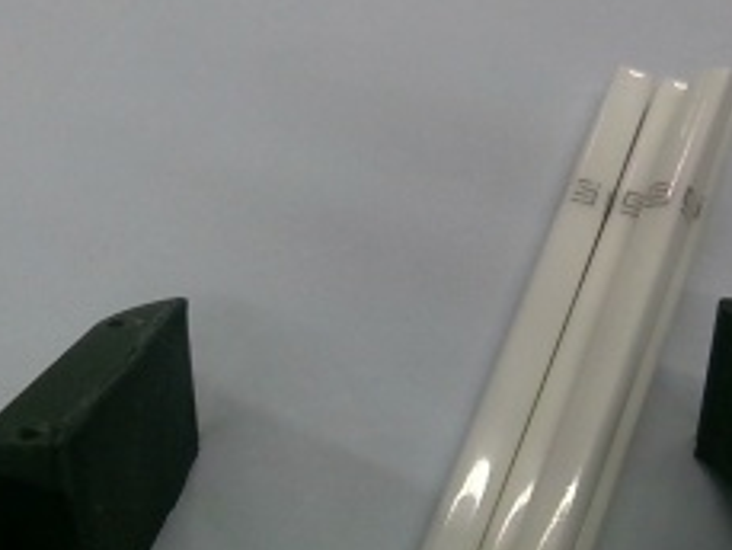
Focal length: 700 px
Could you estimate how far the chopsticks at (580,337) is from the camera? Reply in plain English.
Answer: From where the picture was taken, the chopsticks at (580,337) is about 10.1 cm away.
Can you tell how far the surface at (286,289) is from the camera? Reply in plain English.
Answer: The depth of the surface at (286,289) is 11.6 cm.
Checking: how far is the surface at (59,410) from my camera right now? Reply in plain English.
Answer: From the lens, the surface at (59,410) is about 6.5 cm away.
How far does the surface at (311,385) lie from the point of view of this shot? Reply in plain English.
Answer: From the viewpoint of this photo, the surface at (311,385) is 10.7 cm away.
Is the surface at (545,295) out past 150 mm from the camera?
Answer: no
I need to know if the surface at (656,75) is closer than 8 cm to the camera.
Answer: no
